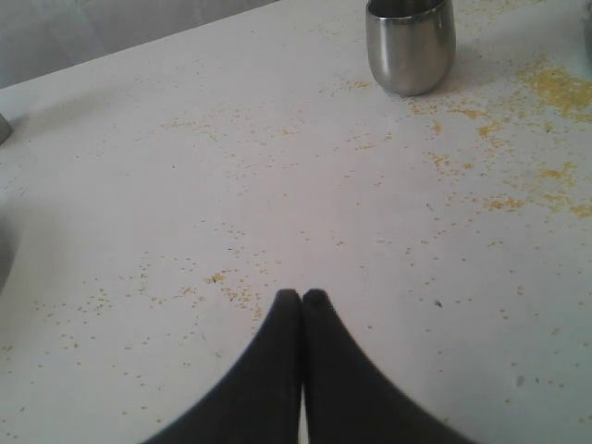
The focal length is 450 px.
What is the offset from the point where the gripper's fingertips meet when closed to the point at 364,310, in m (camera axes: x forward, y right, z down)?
(0.142, 0.039, 0.031)

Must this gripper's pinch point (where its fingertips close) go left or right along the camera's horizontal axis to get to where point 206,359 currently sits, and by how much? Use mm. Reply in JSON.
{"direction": "left", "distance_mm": 52}

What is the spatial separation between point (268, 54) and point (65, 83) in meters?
0.30

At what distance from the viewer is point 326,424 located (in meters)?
0.06

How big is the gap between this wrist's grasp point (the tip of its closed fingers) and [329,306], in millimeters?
18

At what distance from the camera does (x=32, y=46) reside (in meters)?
0.74

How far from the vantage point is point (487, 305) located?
0.807 feet

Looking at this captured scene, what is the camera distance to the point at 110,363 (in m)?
0.28

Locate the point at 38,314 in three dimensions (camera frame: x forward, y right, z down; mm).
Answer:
(323, -180, 80)

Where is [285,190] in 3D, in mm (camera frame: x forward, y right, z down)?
(358, -7, -9)

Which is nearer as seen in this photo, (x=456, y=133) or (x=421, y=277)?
(x=421, y=277)

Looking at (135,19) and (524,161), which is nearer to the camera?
(524,161)

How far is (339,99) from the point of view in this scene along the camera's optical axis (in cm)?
43.4

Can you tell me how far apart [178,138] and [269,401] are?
0.41 m

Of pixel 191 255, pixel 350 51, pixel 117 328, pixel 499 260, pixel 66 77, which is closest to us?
pixel 499 260

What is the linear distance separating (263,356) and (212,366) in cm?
19.1

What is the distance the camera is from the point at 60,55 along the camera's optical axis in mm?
756

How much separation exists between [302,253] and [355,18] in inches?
14.36

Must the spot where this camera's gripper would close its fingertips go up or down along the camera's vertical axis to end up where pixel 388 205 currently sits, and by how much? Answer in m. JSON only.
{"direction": "up", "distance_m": 0.029}

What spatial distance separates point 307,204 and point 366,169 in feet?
0.18

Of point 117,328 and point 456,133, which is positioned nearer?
point 117,328

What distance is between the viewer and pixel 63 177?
1.501ft

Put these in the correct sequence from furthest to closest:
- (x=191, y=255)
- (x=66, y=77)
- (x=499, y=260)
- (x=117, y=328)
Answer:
(x=66, y=77) > (x=191, y=255) > (x=117, y=328) > (x=499, y=260)

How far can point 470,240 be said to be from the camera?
0.28 meters

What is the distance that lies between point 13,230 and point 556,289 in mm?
422

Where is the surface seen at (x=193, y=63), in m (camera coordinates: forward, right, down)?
(0.584, -0.129, -0.177)

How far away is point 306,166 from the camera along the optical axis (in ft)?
1.22
